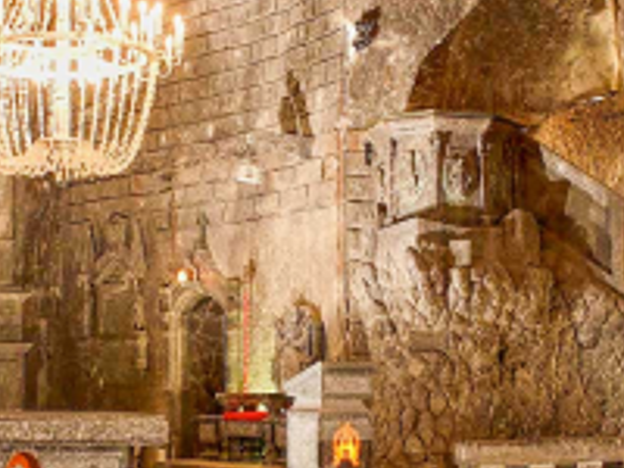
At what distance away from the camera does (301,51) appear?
43.6ft

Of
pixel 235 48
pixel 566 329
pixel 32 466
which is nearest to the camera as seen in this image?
pixel 32 466

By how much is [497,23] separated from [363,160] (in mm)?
1888

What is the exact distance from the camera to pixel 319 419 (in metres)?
7.99

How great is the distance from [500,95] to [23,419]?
6989 mm

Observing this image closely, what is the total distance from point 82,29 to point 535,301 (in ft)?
18.3

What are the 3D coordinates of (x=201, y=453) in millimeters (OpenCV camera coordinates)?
(-1205, 2386, 13351)

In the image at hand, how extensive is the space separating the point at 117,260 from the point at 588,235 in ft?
19.3

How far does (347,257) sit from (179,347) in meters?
2.89

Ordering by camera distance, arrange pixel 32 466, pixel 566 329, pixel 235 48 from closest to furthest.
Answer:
1. pixel 32 466
2. pixel 566 329
3. pixel 235 48

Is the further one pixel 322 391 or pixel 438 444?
pixel 438 444

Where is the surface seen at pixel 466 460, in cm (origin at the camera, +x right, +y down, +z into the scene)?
(86, 126, 696)

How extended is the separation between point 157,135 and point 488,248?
510 centimetres

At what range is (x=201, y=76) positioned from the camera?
1457cm

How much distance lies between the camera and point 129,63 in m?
7.95

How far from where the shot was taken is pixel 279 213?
523 inches

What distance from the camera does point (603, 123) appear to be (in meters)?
13.4

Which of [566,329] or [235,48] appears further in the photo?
[235,48]

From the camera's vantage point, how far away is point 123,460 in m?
7.57

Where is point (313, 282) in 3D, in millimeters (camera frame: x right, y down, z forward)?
(9, 497, 12690)

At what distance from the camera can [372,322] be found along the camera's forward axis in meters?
12.0

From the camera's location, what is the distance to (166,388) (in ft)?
46.7
